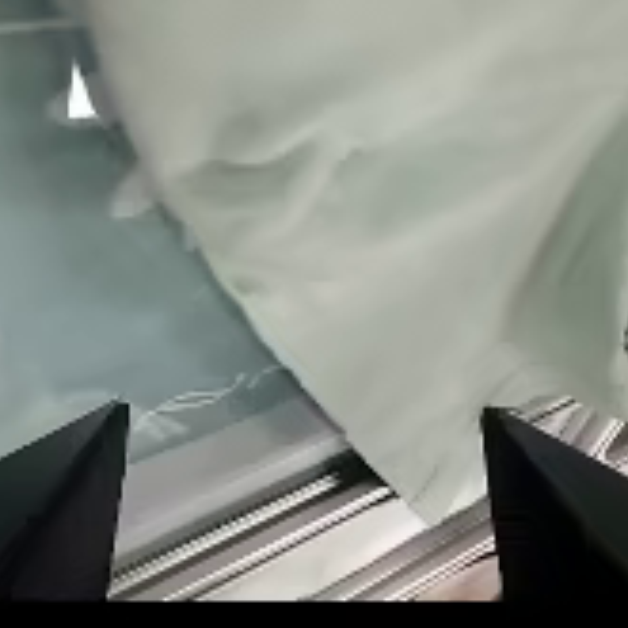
Is the point at <549, 207> out past 12 cm from the camera?
[1] Yes [2] No
1
Find the depth of the point at <157, 451>.
[1] 26 cm [2] 99 cm [3] 13 cm [4] 50 cm
1
Give the depth of the point at <367, 161> relative to the camera.
[1] 6 cm [2] 12 cm [3] 22 cm [4] 4 cm
3
